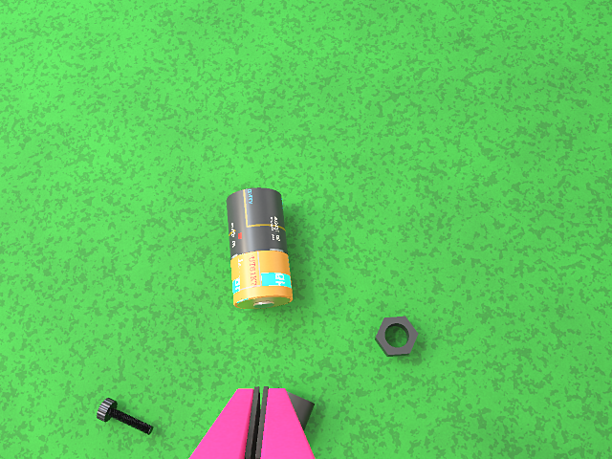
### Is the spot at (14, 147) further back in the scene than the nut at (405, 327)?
Yes

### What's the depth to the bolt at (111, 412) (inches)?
9.5 inches

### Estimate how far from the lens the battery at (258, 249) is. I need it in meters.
0.241 meters

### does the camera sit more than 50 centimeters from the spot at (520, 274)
No

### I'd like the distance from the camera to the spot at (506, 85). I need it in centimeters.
28.7 centimeters

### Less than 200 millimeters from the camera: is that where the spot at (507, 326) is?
No

